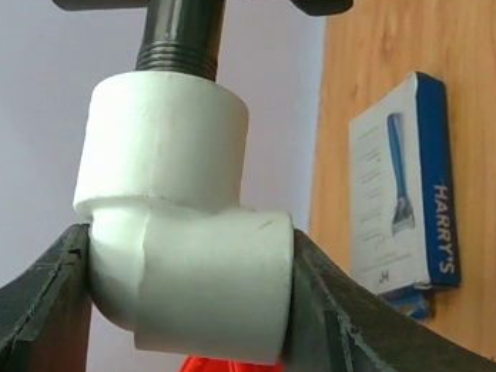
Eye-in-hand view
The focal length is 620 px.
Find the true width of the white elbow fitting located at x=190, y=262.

Approx. 4.7 cm.

